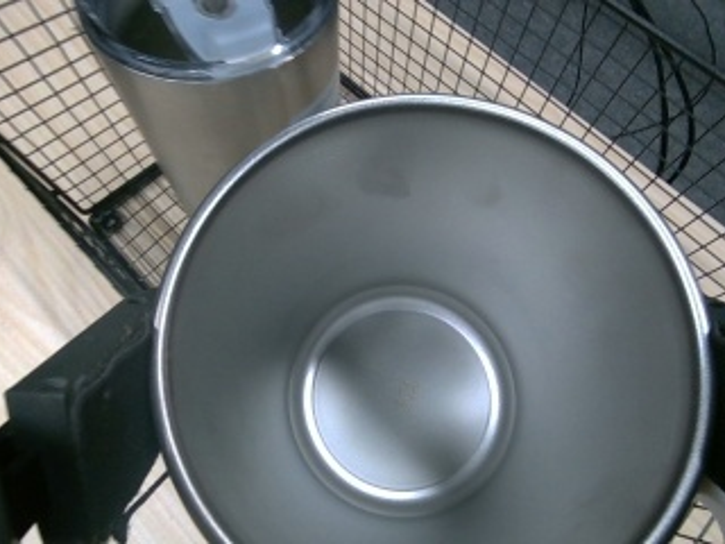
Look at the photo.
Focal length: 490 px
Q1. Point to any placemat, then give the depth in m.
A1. I'd need a view that shows the placemat, and this one doesn't.

Q2. distance from camera to the tumbler located at (220, 69)? I need it in m. Reply in plain English.
A2. Estimated at 0.153 m.

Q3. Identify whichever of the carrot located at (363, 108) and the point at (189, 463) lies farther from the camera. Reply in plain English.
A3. I can't answer that: there isn't a carrot in the photo.

